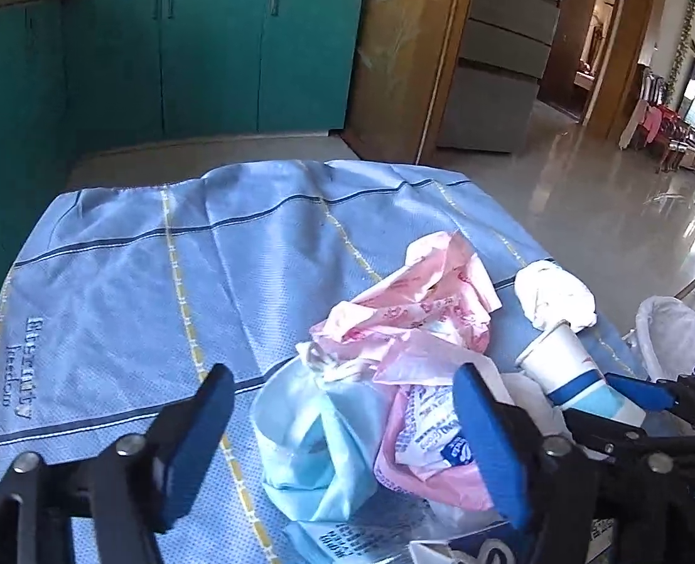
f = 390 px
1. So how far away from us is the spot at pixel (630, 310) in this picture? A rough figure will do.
116 cm
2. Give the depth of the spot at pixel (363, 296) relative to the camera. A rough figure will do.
23 cm
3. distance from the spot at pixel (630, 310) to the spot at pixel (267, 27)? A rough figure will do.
180 cm
